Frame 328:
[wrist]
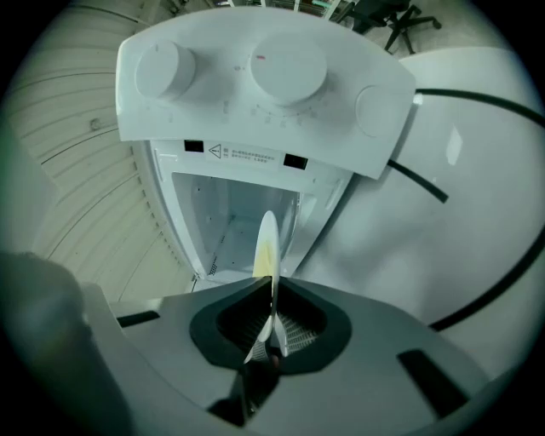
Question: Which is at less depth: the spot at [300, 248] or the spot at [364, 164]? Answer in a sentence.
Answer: In the depth comparison of the spot at [300, 248] and the spot at [364, 164], the closer one is the spot at [364, 164].

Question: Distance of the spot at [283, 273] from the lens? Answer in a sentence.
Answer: Seen from the camera, the spot at [283, 273] lies at a depth of 26.7 centimetres.

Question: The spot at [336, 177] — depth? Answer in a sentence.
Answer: In camera coordinates, the spot at [336, 177] has a depth of 12.4 centimetres.

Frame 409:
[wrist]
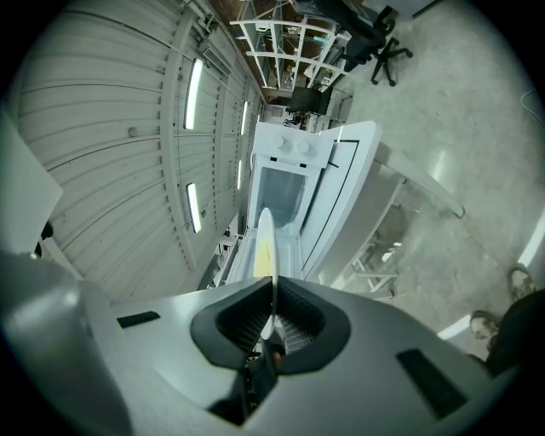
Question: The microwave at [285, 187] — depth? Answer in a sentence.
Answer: From where the picture was taken, the microwave at [285, 187] is about 72.9 centimetres away.

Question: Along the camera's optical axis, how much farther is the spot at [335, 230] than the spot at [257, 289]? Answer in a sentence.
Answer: With the spot at [257, 289] set to zero depth, the spot at [335, 230] sits at 22.8 centimetres.

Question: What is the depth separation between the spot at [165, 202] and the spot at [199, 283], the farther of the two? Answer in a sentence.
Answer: The depth offset of the spot at [199, 283] relative to the spot at [165, 202] is 128.2 centimetres.

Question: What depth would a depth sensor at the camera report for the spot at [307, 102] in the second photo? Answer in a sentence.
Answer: The z-distance from the camera to the spot at [307, 102] in the second photo is 163.0 centimetres.

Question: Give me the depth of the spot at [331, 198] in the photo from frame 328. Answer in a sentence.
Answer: The z-distance from the camera to the spot at [331, 198] in the photo from frame 328 is 14.2 centimetres.

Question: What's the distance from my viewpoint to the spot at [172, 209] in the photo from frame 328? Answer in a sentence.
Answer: The spot at [172, 209] in the photo from frame 328 lies at roughly 16.1 centimetres from the camera.

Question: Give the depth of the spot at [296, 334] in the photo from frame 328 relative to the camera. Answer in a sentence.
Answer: Measured from the camera, the spot at [296, 334] in the photo from frame 328 is 7.5 centimetres away.

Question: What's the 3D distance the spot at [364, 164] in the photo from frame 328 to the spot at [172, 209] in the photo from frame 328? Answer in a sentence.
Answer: The estimated distance from the spot at [172, 209] in the photo from frame 328 to the spot at [364, 164] in the photo from frame 328 is 23.4 centimetres.

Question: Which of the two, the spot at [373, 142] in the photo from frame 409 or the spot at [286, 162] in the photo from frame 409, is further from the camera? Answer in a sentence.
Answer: Of the spot at [373, 142] in the photo from frame 409 and the spot at [286, 162] in the photo from frame 409, the more remote from the camera is the spot at [286, 162] in the photo from frame 409.

